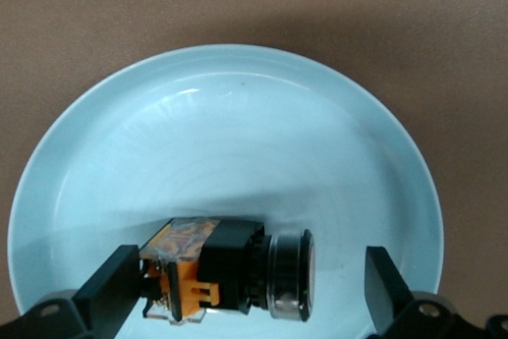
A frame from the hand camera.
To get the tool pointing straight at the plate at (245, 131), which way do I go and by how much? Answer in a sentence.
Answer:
Lining up the fingers on the plate means moving them 0.4 centimetres to the left and 5.8 centimetres up.
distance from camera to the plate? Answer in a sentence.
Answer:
The estimated depth of the plate from the camera is 16.6 centimetres.
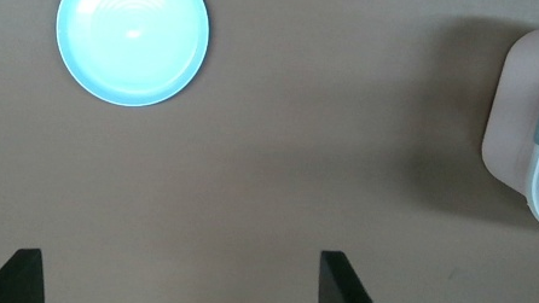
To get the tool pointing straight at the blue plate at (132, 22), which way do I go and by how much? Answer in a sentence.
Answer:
Lining up the fingers on the blue plate means moving them 8.6 centimetres to the left and 12.1 centimetres up.
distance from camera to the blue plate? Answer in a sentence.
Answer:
The estimated depth of the blue plate from the camera is 57.4 centimetres.
